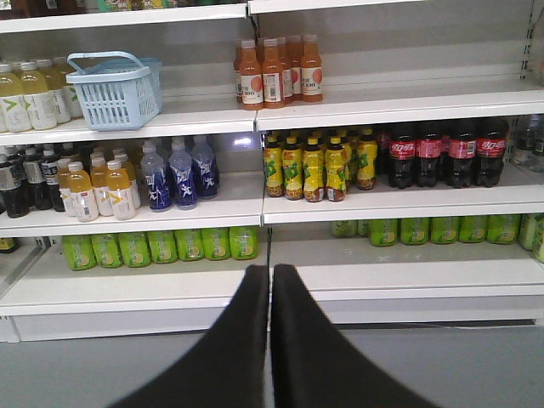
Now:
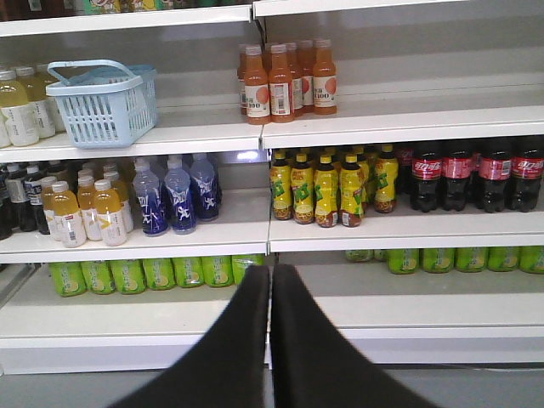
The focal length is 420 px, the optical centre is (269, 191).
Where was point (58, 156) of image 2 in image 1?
[74, 139]
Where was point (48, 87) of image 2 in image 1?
[68, 76]
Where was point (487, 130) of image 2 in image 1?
[451, 112]
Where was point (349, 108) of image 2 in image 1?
[333, 96]
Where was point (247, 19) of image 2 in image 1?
[243, 16]
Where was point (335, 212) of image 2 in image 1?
[321, 189]
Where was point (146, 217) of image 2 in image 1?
[153, 194]
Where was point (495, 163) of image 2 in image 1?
[461, 144]
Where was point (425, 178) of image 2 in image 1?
[401, 157]
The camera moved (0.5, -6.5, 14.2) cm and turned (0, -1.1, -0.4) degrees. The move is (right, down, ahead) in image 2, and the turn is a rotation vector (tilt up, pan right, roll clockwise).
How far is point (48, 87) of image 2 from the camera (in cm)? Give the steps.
Match in image 1: (68, 76)
Lens distortion: small
Corrected for the turn = (68, 76) rotated by (0, 1.1, 0.4) degrees = (79, 76)
Shift in x = 79 - 48 = 31 px
Pixels from centre = 79 - 269 = -190 px
Depth = (focal length · move right - pixels from centre · move ahead) / shift = (420 · 0.5 - (-190) · 14.2) / 31 = (210 - (-2698)) / 31 = 2908 / 31 = 93.8 cm
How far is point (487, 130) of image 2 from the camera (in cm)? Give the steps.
Match in image 1: (451, 112)
Lens distortion: small
Corrected for the turn = (451, 112) rotated by (0, 1.1, 0.4) degrees = (461, 113)
Shift in x = 461 - 487 = -26 px
Pixels from centre = 461 - 269 = 192 px
Depth = (focal length · move right - pixels from centre · move ahead) / shift = (420 · 0.5 - 192 · 14.2) / (-26) = (210 - 2726.4) / (-26) = -2516.4 / (-26) = 96.8 cm
